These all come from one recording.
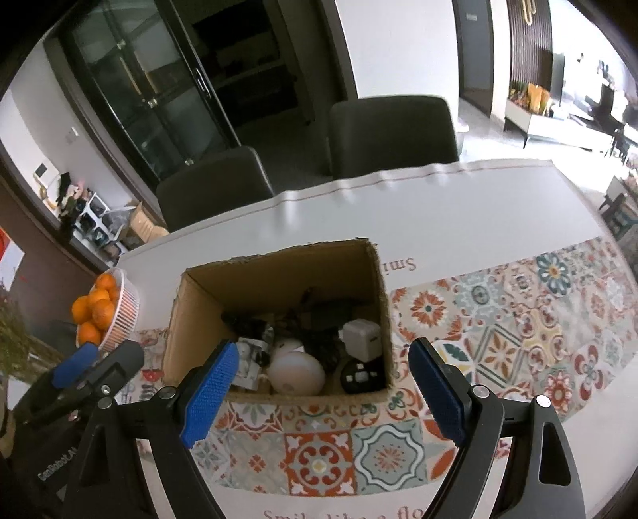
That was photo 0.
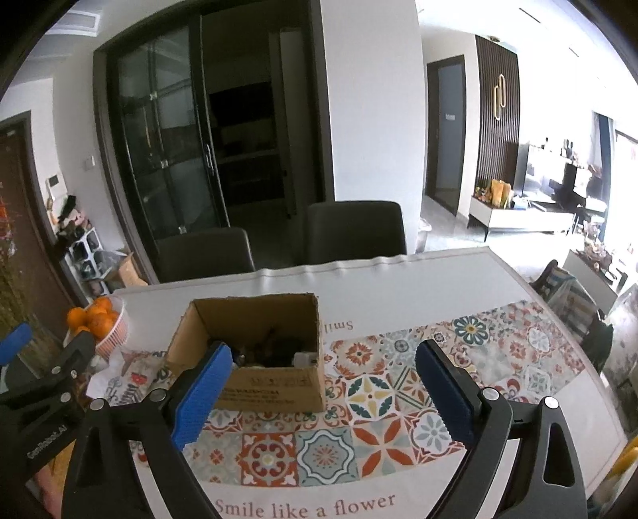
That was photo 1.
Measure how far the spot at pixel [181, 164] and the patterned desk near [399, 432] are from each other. 173.1cm
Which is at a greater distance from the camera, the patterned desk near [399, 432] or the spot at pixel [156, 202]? the spot at pixel [156, 202]
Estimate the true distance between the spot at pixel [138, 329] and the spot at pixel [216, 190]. 114.4cm
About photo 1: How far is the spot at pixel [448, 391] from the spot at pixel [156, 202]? 191.2cm
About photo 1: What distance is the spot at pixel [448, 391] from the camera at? 7.5cm
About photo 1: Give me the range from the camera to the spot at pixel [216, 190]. 142.8cm
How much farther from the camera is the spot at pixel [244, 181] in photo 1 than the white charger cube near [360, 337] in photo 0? 279.2cm
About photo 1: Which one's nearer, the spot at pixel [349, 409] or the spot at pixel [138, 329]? the spot at pixel [349, 409]
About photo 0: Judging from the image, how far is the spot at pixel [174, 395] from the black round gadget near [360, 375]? 24.2cm
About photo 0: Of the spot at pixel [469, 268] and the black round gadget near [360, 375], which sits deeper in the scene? the spot at pixel [469, 268]
